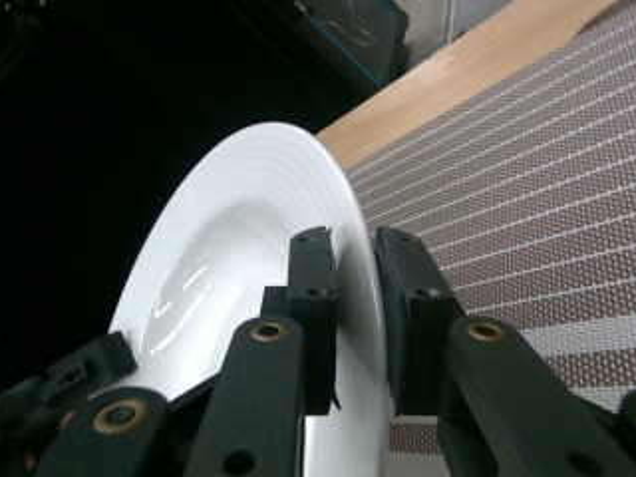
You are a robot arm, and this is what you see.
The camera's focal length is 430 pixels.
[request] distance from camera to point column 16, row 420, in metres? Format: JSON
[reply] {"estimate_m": 0.208}
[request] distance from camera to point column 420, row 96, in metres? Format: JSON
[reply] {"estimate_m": 0.302}
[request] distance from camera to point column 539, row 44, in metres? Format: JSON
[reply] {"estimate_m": 0.235}
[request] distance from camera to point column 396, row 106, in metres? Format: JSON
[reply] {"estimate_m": 0.321}
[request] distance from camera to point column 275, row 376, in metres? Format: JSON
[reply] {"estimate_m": 0.060}
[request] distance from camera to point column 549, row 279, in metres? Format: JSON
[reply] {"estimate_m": 0.166}
